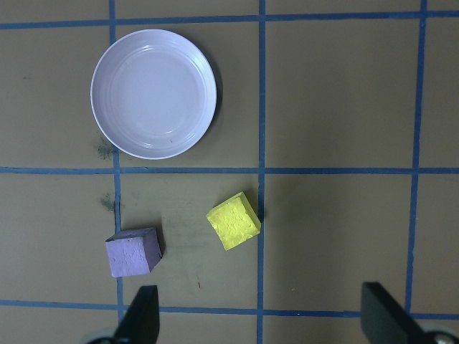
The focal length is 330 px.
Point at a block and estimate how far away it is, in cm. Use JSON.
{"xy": [233, 218], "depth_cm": 48.7}
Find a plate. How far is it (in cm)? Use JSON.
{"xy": [153, 89], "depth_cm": 53.5}
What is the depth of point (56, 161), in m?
0.56
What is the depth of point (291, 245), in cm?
54.3
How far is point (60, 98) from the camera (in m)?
0.55
